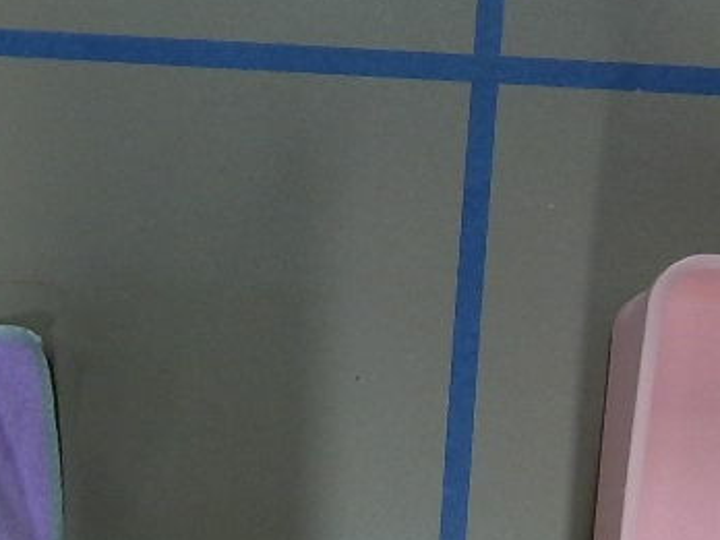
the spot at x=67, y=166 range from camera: 37.0 centimeters
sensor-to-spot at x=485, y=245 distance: 35.4 centimeters
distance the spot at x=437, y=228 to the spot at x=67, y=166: 14.1 centimeters
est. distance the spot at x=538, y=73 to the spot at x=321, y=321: 12.1 centimeters
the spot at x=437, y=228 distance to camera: 35.6 centimeters
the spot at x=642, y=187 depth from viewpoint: 35.0 centimeters
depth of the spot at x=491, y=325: 35.3 centimeters
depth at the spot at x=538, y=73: 35.5 centimeters
